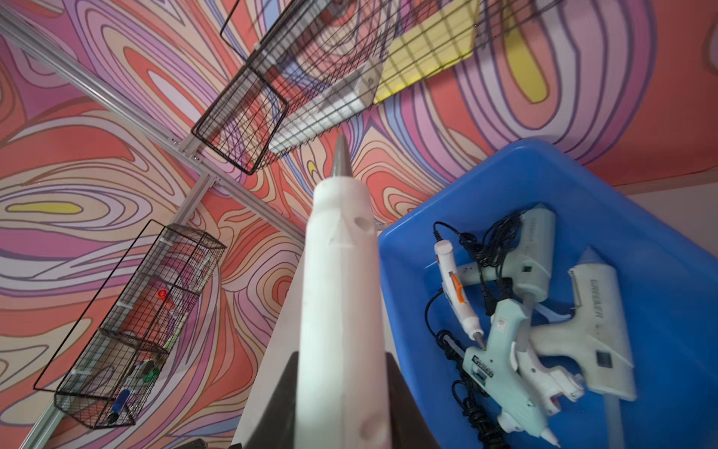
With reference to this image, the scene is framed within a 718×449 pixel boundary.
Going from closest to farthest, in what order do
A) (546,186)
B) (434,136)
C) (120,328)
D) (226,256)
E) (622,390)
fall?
(622,390) → (546,186) → (434,136) → (120,328) → (226,256)

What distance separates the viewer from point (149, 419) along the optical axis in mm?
588

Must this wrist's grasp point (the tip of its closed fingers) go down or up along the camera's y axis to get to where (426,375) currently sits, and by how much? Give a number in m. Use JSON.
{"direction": "down", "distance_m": 0.153}

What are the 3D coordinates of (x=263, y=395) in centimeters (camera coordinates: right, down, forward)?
(-21.9, 41.9, 65.9)

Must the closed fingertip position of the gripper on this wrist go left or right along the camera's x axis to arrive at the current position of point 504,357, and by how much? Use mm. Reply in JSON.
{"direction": "right", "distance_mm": 201}

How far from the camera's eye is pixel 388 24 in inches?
13.49

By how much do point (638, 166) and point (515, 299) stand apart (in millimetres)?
262

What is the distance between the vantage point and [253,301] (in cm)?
80.4

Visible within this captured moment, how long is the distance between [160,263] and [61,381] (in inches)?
9.86

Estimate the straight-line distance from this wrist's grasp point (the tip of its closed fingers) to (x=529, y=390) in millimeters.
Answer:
328

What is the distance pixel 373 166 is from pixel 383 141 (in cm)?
6.9

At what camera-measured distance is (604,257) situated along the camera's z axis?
1.088ft

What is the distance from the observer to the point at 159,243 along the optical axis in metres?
0.614

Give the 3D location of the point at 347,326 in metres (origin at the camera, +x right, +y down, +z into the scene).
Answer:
(0.000, 0.024, 0.064)

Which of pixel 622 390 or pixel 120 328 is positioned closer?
pixel 622 390

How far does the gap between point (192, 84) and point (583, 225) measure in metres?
0.735

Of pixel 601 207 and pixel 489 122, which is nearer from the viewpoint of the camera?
pixel 601 207

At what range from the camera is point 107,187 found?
0.589 meters

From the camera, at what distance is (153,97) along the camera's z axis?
600mm

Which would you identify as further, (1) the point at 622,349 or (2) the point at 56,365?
(2) the point at 56,365

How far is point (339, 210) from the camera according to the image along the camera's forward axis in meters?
0.078

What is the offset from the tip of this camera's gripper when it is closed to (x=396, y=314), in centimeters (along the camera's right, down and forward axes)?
(7.9, 8.3, 30.3)

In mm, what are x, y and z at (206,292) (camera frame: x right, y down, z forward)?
(-395, 180, 711)

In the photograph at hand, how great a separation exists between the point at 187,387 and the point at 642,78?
3.307 ft

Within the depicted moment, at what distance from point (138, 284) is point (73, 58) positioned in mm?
500

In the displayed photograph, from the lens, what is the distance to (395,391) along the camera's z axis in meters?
0.068

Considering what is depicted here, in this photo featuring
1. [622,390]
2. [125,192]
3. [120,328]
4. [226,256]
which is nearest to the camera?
[622,390]
